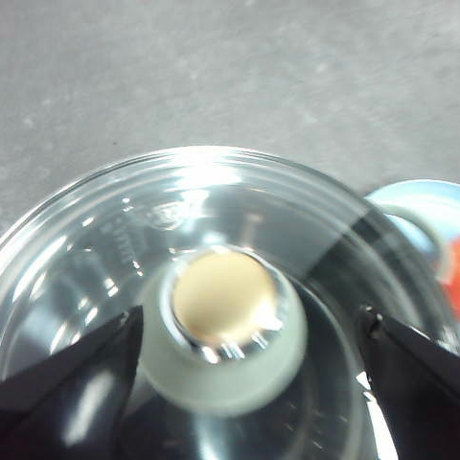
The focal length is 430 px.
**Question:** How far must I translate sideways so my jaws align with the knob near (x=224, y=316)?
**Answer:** Left 0.4 in.

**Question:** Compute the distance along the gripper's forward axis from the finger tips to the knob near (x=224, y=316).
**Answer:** Approx. 0.6 in.

